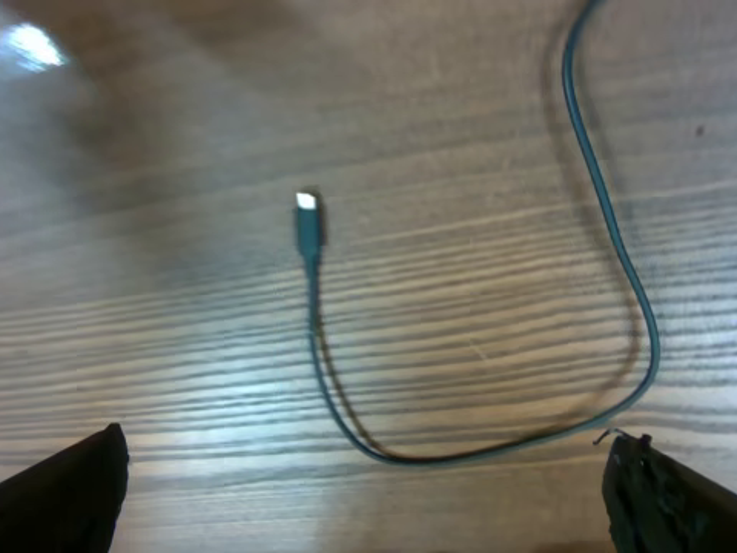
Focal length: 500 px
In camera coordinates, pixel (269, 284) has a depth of 26.5 cm.
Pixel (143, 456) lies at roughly 32.7 cm from the camera.
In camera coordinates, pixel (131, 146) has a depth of 24.7 cm.
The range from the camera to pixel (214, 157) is 24.3 cm.
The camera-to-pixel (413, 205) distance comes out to 23.8 cm.
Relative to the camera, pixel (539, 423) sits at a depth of 27.3 cm.
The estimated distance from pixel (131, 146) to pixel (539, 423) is 25.9 cm.
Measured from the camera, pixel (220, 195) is 25.0 cm away.
